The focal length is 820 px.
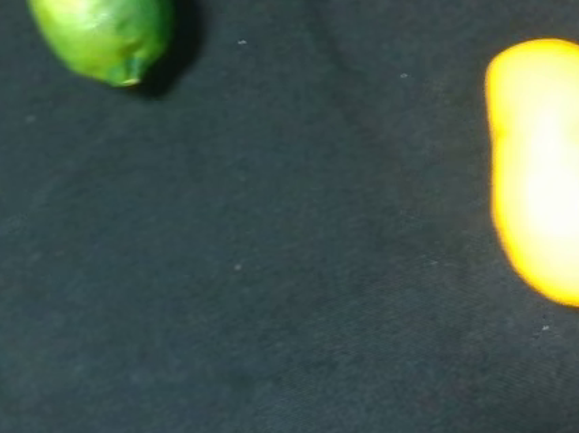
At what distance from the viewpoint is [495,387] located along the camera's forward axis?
1.272ft

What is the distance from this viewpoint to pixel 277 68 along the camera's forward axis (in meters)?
0.416

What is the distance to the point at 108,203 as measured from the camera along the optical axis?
41.4 centimetres

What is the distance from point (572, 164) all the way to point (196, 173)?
17.4 centimetres

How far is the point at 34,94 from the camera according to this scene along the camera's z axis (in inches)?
16.70

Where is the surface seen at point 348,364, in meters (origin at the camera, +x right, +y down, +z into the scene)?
(0.028, 0.071, 0.394)

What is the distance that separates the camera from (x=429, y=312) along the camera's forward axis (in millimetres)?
394

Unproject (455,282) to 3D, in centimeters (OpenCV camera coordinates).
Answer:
(7.8, 3.1, 39.5)

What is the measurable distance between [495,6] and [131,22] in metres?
0.174

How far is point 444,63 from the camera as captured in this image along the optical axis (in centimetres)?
40.9

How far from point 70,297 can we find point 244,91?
0.444ft

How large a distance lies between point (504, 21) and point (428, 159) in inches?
2.96

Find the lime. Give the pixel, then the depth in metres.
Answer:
(98, 2), 0.368 metres

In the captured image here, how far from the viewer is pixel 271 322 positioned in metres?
0.400

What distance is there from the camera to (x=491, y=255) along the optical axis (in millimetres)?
395
